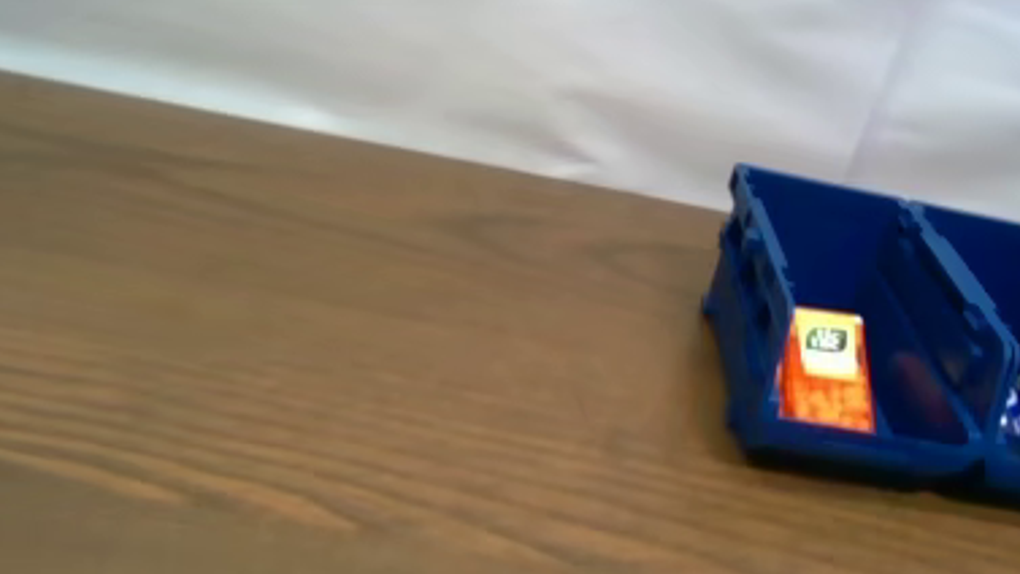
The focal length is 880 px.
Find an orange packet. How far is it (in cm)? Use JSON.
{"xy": [823, 388], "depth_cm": 38.5}
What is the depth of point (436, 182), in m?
0.578
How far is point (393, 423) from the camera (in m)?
0.371
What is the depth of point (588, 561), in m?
0.328
